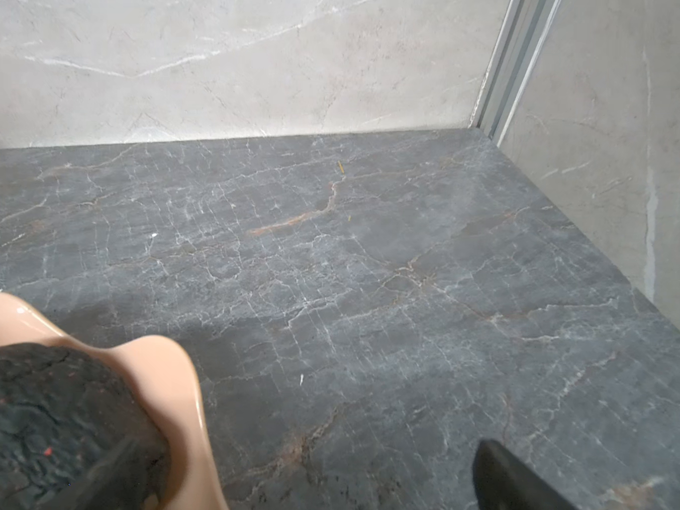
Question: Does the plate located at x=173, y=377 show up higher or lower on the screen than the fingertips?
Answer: In the picture, the plate located at x=173, y=377 appears higher than the fingertips.

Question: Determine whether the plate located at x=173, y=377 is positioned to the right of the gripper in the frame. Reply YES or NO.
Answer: NO

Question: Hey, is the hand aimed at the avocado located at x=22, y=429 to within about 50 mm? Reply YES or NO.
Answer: NO

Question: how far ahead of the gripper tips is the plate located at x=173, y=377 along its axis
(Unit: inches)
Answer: 1.5 in along the approach axis.

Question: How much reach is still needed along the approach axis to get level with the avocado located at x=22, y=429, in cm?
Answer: Close to 0.6 cm.

